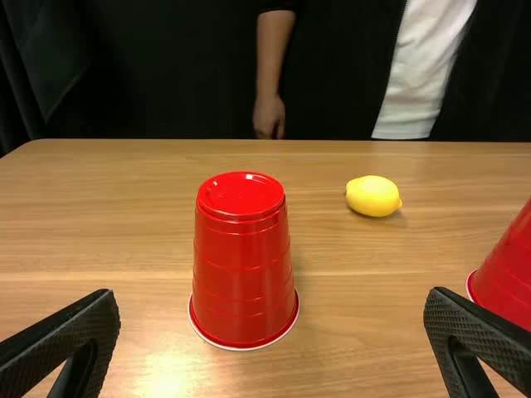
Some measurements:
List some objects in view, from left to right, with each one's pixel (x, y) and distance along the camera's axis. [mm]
- red plastic cup: [244, 297]; 227 mm
- yellow lemon: [370, 195]; 387 mm
- red plastic cup: [502, 285]; 269 mm

